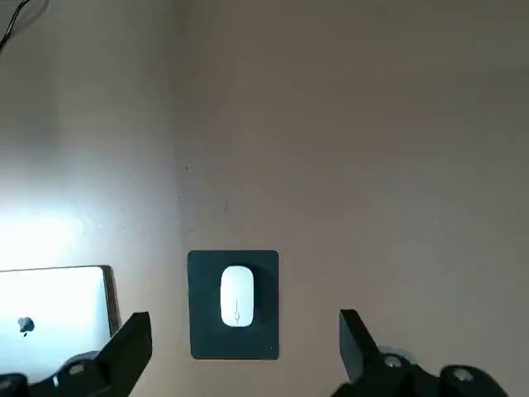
Euclidean distance to the white mouse from fingertips (inches) ... 16.2
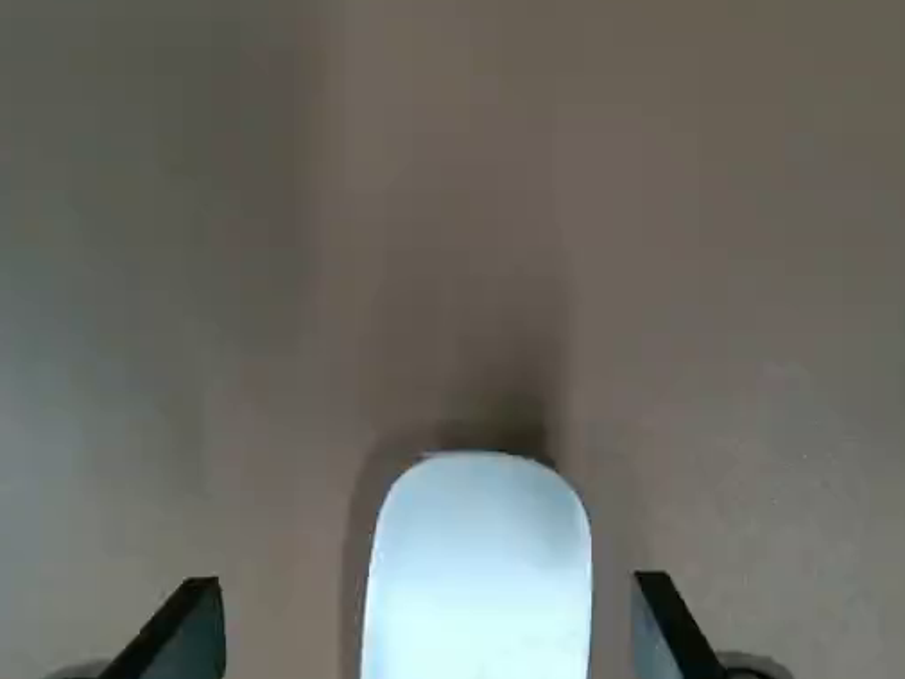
Euclidean distance to the white mouse from fingertips (inches) ... 1.0
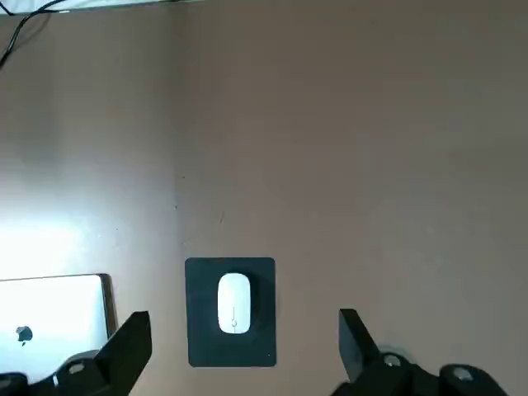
Euclidean distance to the white mouse from fingertips (inches) ... 16.5
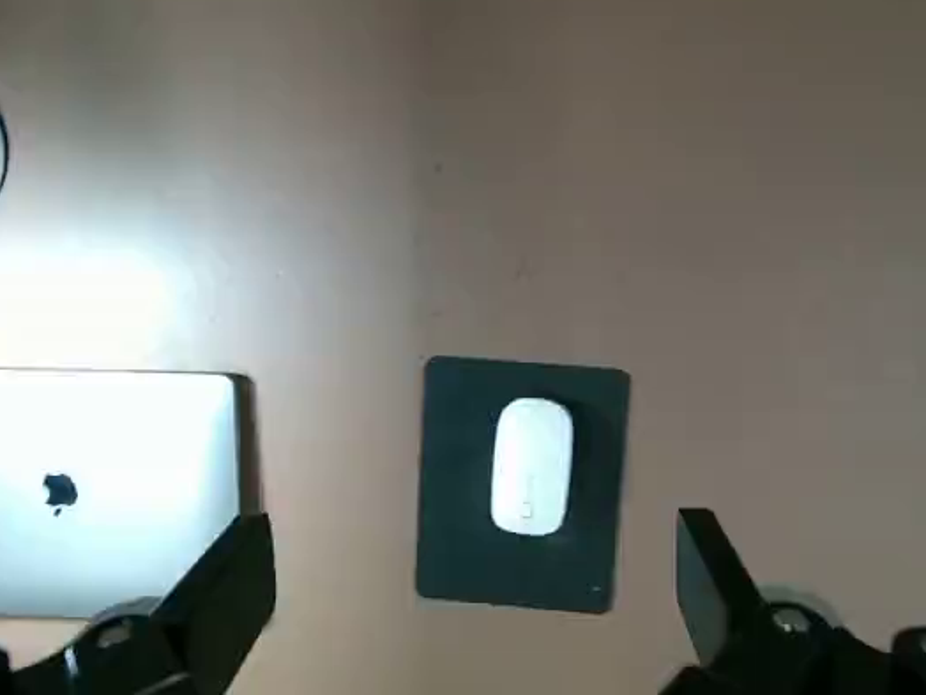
Euclidean distance to the mouse at (534, 448) from fingertips (inches) ... 15.0
